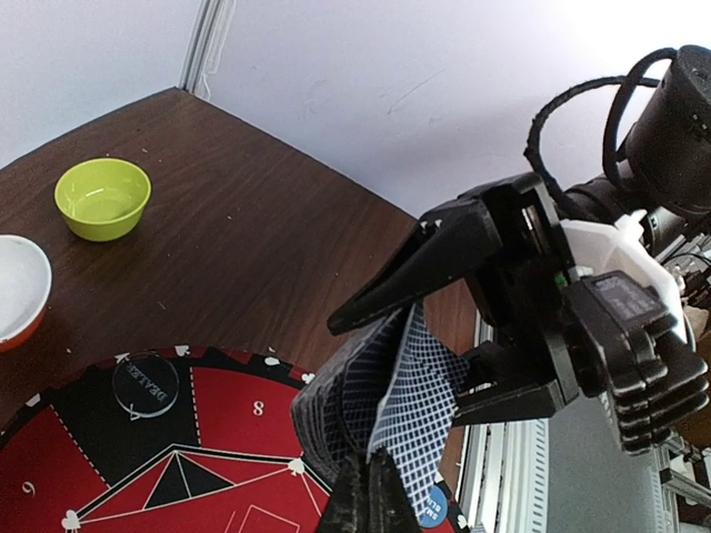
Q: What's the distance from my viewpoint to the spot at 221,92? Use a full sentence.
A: Relative to the camera, the spot at 221,92 sits at a depth of 680 mm.
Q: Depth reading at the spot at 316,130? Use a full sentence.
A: The camera is separated from the spot at 316,130 by 683 mm.
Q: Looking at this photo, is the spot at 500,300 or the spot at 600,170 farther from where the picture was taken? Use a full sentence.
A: Depth comparison of the spot at 500,300 and the spot at 600,170: the farther is the spot at 600,170.
